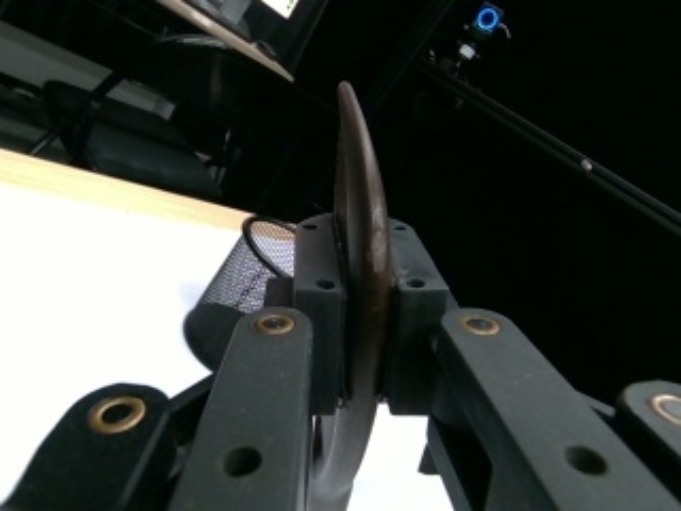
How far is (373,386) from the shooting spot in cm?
8.9

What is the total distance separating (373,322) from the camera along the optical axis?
3.33 inches

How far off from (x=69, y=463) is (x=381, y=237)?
58mm

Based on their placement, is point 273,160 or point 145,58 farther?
point 273,160

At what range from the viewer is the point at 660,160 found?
106.2cm

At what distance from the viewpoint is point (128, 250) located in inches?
15.01

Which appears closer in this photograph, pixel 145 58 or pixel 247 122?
pixel 145 58

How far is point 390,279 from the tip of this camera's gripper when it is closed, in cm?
2.8

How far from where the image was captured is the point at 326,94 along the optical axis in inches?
59.32

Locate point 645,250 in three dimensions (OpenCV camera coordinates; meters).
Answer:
(0.688, -0.012, 1.065)

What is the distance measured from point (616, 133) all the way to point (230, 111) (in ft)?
3.069

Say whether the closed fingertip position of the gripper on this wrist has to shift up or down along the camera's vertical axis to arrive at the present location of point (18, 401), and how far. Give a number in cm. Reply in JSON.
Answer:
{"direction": "down", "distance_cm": 6.7}

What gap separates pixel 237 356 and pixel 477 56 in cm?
152.2

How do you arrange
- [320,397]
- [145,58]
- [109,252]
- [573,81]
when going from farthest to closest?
[573,81] > [145,58] > [109,252] > [320,397]

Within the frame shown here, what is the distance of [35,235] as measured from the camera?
32.5 centimetres

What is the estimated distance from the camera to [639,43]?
1.114 meters

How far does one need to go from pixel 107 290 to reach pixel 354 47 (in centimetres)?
134.5

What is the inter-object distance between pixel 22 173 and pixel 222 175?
0.967 meters

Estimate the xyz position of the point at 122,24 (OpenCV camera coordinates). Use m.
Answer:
(-0.759, -0.803, 1.556)

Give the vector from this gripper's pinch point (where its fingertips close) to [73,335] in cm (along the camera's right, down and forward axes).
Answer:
(-17.1, 4.3, 16.4)

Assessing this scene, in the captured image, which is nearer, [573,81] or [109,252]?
[109,252]

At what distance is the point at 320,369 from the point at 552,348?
48.45 inches

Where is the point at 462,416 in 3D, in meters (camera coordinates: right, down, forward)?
(0.019, 0.025, 0.073)

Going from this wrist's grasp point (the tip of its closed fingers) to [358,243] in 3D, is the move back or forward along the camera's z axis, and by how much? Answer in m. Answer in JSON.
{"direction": "back", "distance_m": 0.027}

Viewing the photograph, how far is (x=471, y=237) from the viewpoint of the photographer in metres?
1.343

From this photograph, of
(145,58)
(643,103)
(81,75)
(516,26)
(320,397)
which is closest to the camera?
(320,397)

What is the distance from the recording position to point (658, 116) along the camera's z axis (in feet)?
3.523
